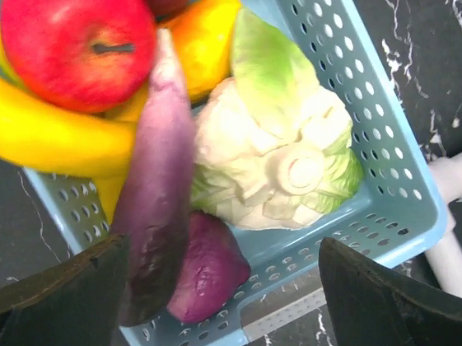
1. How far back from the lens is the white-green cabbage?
20.7 cm
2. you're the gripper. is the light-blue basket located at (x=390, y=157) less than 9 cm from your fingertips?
no
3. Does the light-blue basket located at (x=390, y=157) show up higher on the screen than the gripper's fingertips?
yes
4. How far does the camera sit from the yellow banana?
17.7 cm
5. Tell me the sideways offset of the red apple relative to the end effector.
left: 6.8 cm
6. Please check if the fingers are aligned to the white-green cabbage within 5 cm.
yes
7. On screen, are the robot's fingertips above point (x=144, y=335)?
yes
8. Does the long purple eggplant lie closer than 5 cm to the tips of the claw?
no
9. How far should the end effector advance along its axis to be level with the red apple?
8.1 cm
